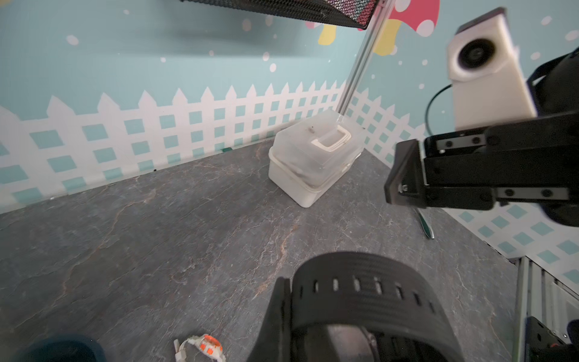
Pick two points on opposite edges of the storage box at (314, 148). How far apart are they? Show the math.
Actual size ≈ 26.9 cm
Opposite edges: (280, 187), (344, 116)
Apparent size = √((344 - 280)² + (187 - 116)²) = 96 px
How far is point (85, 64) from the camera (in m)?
0.315
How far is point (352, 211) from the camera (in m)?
0.529
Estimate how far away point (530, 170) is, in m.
0.160
